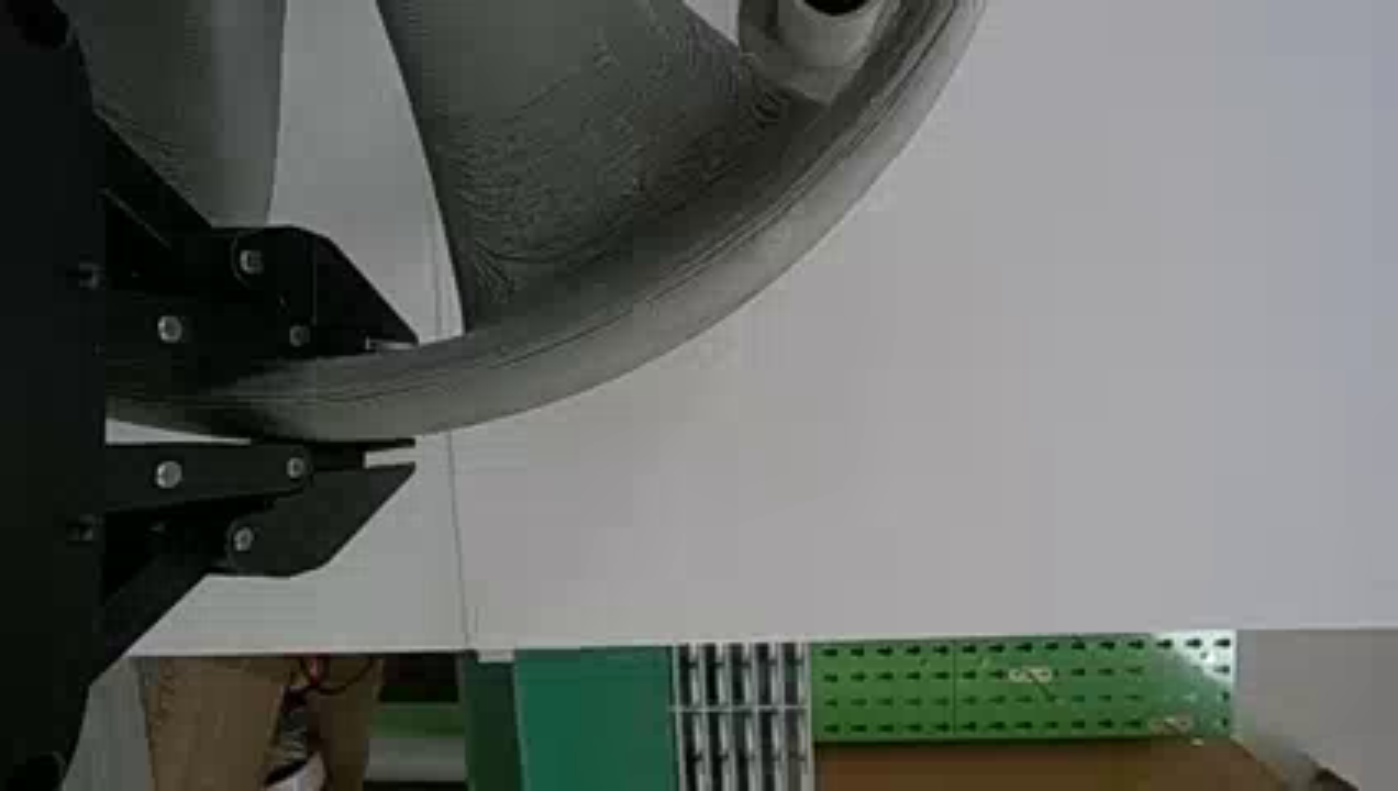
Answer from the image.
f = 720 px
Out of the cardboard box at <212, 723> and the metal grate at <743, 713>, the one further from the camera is the metal grate.
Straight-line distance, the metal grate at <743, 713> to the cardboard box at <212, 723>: 713mm.
